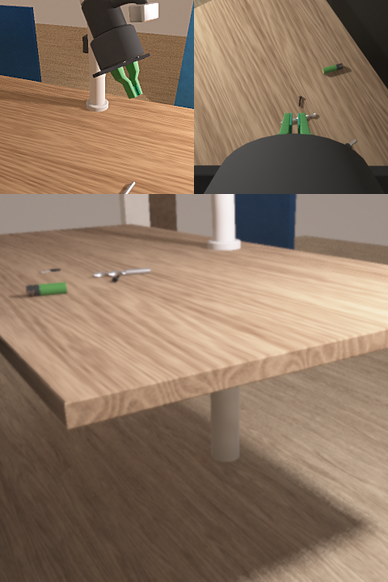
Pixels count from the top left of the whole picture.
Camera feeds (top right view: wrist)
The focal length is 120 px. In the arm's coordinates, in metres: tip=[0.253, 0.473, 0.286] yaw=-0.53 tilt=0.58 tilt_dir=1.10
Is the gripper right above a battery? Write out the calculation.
Battery: pixel (332, 68)
Spot straight below the gripper: (298, 115)
Gap right in the image ≈ 0.118 m
Gap up in the image ≈ 0.161 m
Image right, in the arm's axes = (cos(yaw), sin(yaw)) = (cos(-0.53), sin(-0.53)) = (0.863, -0.506)
Image up, in the arm's axes = (-sin(yaw), cos(yaw)) = (0.506, 0.863)
Move = gap right * image right + gap up * image up = 0.118 * (0.863, -0.506) + 0.161 * (0.506, 0.863) = (0.183, 0.079) m
Goal = tip + move = (0.253, 0.473) + (0.183, 0.079) = (0.436, 0.552) m
Distance to move = sqrt(0.183^2 + 0.079^2) = 0.199 m
Lined up (within 0.02 m)? 0.199 >= 0.02, so no
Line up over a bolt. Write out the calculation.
Bolt: pixel (300, 100)
Spot straight below the gripper: (298, 115)
Gap right in the image ≈ 0.007 m
Gap up in the image ≈ 0.050 m
Image right, in the arm's axes = (cos(yaw), sin(yaw)) = (cos(-0.53), sin(-0.53)) = (0.863, -0.506)
Image up, in the arm's axes = (-sin(yaw), cos(yaw)) = (0.506, 0.863)
Move = gap right * image right + gap up * image up = 0.007 * (0.863, -0.506) + 0.050 * (0.506, 0.863) = (0.031, 0.040) m
Goal = tip + move = (0.253, 0.473) + (0.031, 0.040) = (0.284, 0.513) m
Distance to move = sqrt(0.031^2 + 0.040^2) = 0.051 m
Lined up before moving (within 0.02 m)? 0.051 >= 0.02, so no
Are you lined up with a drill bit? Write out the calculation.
Drill bit: pixel (296, 118)
Spot straight below the gripper: (298, 115)
Gap right in the image ≈ -0.006 m
Gap up in the image ≈ -0.012 m
Image right, in the arm's axes = (cos(yaw), sin(yaw)) = (cos(-0.53), sin(-0.53)) = (0.863, -0.506)
Image up, in the arm's axes = (-sin(yaw), cos(yaw)) = (0.506, 0.863)
Move = gap right * image right + gap up * image up = -0.006 * (0.863, -0.506) + (-0.012) * (0.506, 0.863) = (-0.011, -0.007) m
Goal = tip + move = (0.253, 0.473) + (-0.011, -0.007) = (0.242, 0.466) m
Distance to move = sqrt((-0.011)^2 + (-0.007)^2) = 0.013 m
Lined up (within 0.02 m)? 0.013 < 0.02, so yes
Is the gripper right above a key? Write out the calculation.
Key: pixel (350, 143)
Spot straight below the gripper: (298, 115)
Gap right in the image ≈ 0.172 m
Gap up in the image ≈ -0.090 m
Image right, in the arm's axes = (cos(yaw), sin(yaw)) = (cos(-0.53), sin(-0.53)) = (0.863, -0.506)
Image up, in the arm's axes = (-sin(yaw), cos(yaw)) = (0.506, 0.863)
Move = gap right * image right + gap up * image up = 0.172 * (0.863, -0.506) + (-0.090) * (0.506, 0.863) = (0.103, -0.165) m
Goal = tip + move = (0.253, 0.473) + (0.103, -0.165) = (0.356, 0.308) m
Distance to move = sqrt(0.103^2 + (-0.165)^2) = 0.195 m
Lined up (within 0.02 m)? 0.195 >= 0.02, so no
